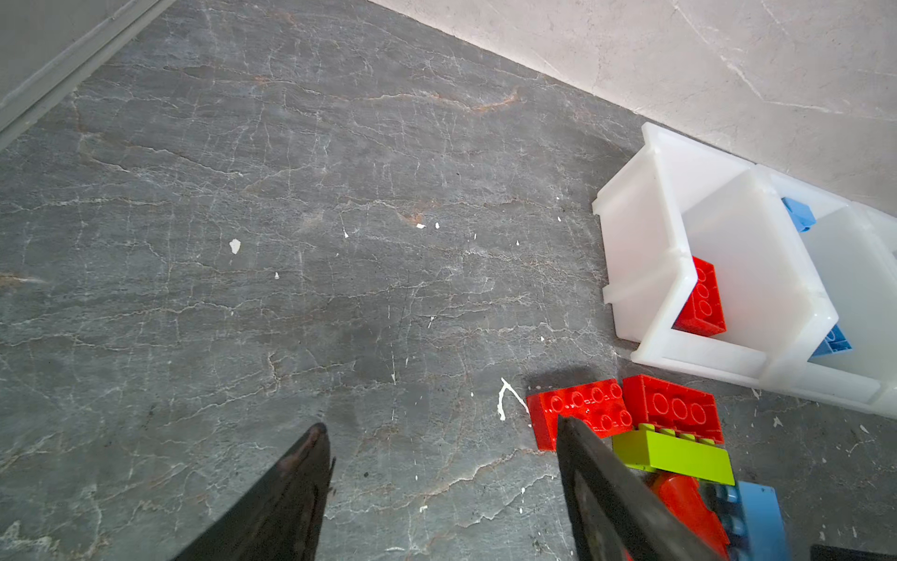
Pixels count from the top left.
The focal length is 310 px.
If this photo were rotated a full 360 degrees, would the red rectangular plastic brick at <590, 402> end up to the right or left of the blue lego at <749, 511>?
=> Left.
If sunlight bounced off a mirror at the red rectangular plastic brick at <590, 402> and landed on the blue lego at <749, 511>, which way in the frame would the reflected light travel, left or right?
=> Right.
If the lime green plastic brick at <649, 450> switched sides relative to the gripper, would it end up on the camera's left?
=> Yes.
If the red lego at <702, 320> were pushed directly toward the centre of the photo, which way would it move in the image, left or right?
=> Left.
